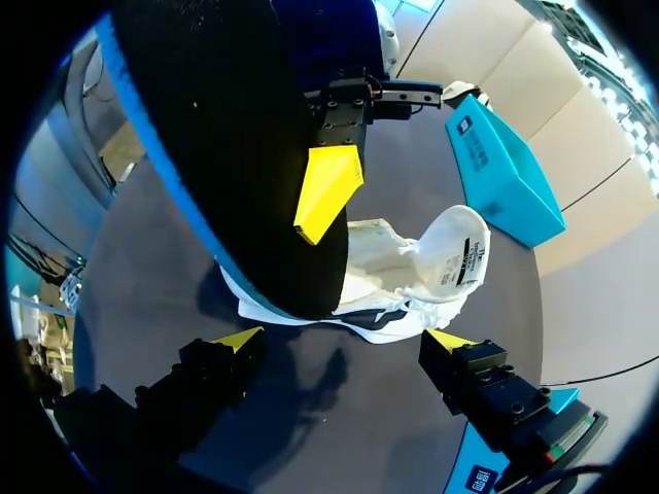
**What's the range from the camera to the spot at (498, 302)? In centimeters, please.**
The spot at (498, 302) sits about 34.0 cm away.

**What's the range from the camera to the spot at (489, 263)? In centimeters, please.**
The spot at (489, 263) sits about 36.7 cm away.

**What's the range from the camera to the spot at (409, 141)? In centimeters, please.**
The spot at (409, 141) sits about 42.6 cm away.

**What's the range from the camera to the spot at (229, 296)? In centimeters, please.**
The spot at (229, 296) sits about 21.5 cm away.

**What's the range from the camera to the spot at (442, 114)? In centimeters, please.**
The spot at (442, 114) sits about 57.7 cm away.

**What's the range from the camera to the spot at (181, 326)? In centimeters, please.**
The spot at (181, 326) sits about 18.3 cm away.

